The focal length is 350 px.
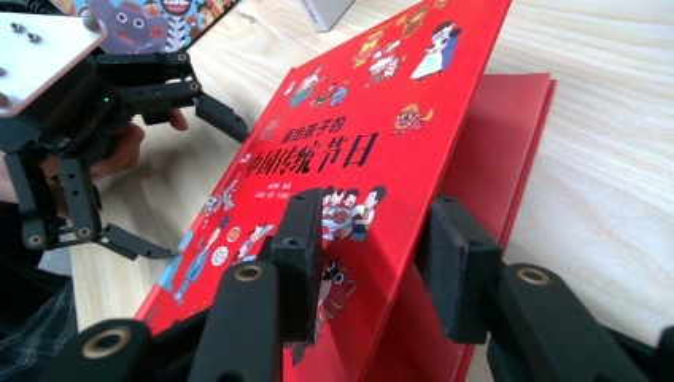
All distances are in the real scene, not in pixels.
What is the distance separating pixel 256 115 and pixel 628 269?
0.239 metres

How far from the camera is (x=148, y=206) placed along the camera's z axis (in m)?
0.269

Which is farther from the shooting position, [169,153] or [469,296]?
[169,153]

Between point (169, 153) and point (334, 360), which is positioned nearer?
point (334, 360)

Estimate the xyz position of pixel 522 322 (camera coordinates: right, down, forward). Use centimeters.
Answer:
(3.0, 2.1, 5.6)

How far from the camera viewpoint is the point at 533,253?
0.139 metres

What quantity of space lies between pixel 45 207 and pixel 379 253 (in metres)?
0.206

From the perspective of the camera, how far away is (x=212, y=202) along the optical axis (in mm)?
225

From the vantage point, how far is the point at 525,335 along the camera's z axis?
2.13 inches

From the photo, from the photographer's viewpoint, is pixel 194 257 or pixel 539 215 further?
pixel 194 257

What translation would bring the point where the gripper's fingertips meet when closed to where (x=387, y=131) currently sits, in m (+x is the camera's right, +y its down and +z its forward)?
(0.009, -0.029, 0.007)

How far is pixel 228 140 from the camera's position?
26.7cm

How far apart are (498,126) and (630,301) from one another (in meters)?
0.090

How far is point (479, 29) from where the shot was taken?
10.9 centimetres

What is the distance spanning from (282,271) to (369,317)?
0.077 feet

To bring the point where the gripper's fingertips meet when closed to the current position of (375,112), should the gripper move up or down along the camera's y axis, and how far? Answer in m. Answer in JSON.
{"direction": "up", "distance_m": 0.040}

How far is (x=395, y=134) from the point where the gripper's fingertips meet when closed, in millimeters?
29

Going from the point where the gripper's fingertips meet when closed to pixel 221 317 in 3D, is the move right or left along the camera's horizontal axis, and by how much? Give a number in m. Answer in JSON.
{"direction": "left", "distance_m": 0.027}

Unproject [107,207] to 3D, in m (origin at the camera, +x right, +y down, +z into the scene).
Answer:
(-0.196, 0.013, 0.295)

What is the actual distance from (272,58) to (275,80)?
3.2 cm

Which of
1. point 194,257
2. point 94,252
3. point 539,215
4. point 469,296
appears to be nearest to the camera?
point 469,296

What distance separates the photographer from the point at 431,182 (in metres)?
0.088

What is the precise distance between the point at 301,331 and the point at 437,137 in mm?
61

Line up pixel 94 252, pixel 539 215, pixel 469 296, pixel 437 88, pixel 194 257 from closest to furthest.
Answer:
1. pixel 469 296
2. pixel 437 88
3. pixel 539 215
4. pixel 194 257
5. pixel 94 252

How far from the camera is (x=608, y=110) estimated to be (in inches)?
6.08

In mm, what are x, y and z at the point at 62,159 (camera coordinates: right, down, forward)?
(-159, -19, 199)

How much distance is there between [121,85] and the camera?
227 millimetres
